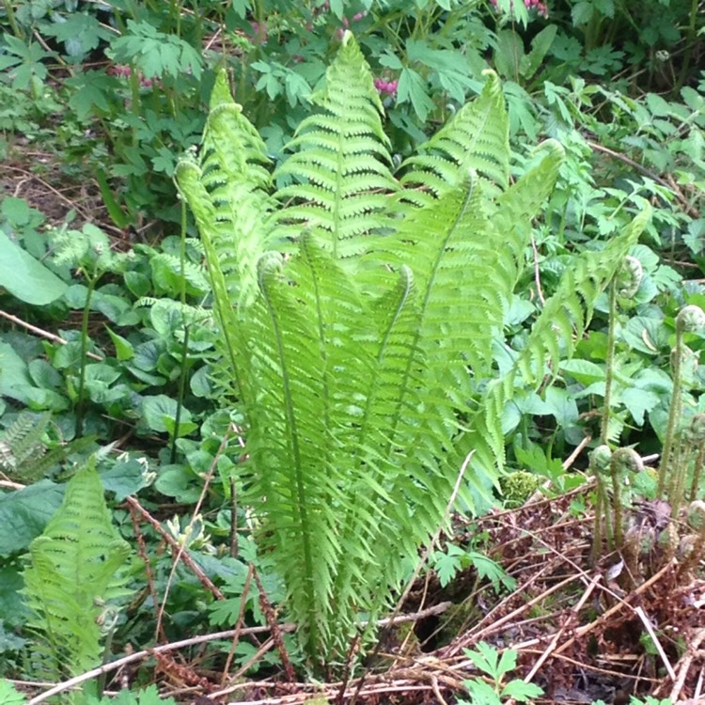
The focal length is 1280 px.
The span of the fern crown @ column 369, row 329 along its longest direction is 2.3 feet.
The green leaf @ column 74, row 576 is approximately 0.4 feet in width.
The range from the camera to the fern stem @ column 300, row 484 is 4.8 feet.
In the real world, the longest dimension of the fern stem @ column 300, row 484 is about 1.5 feet.
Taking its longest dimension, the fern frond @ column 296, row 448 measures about 1.5 feet.
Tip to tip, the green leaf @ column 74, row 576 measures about 0.8 feet.
